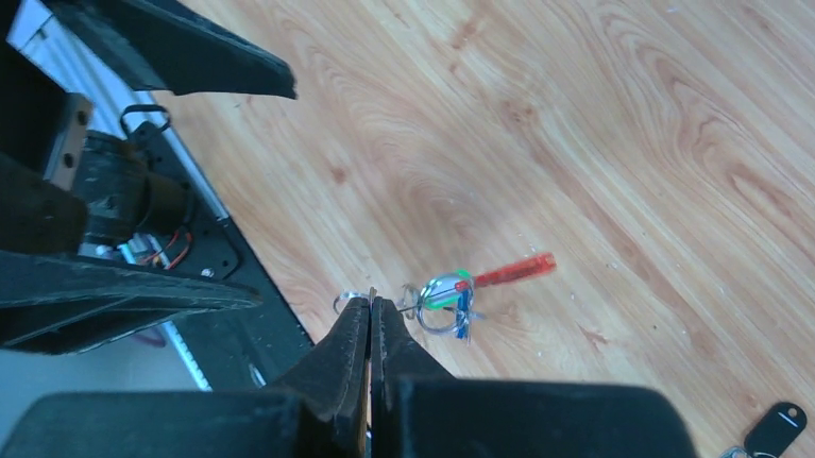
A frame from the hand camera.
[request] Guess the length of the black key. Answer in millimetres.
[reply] 49
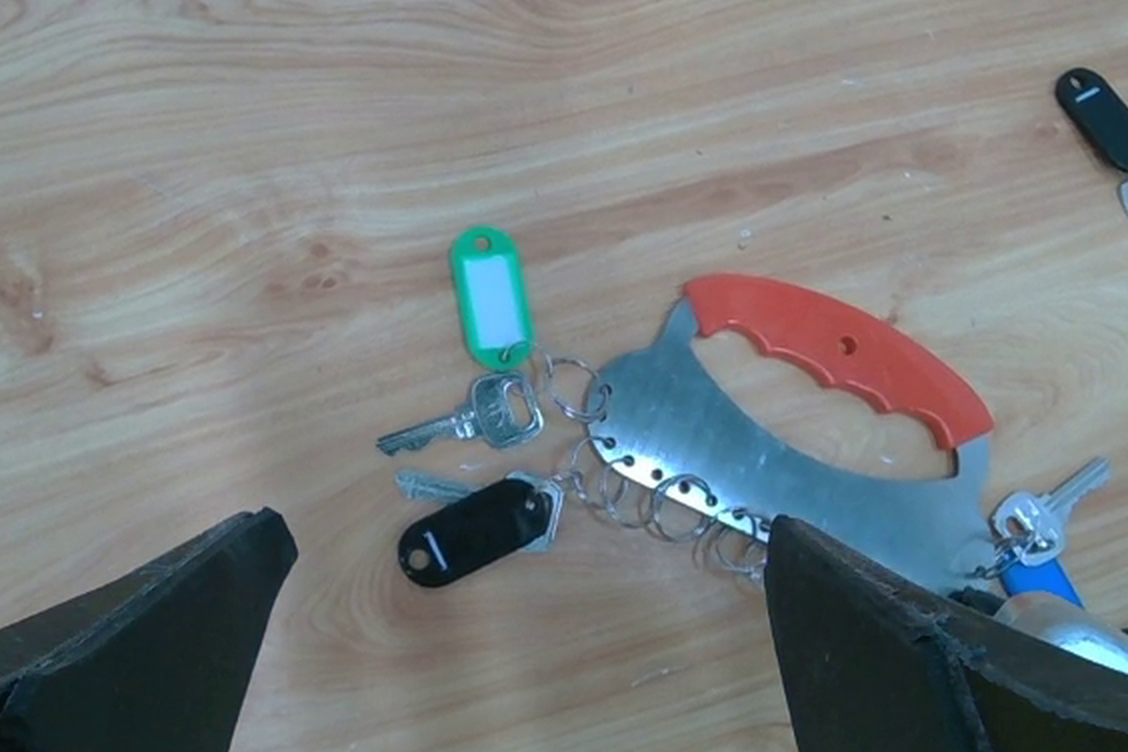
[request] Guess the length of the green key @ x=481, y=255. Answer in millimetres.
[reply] 49
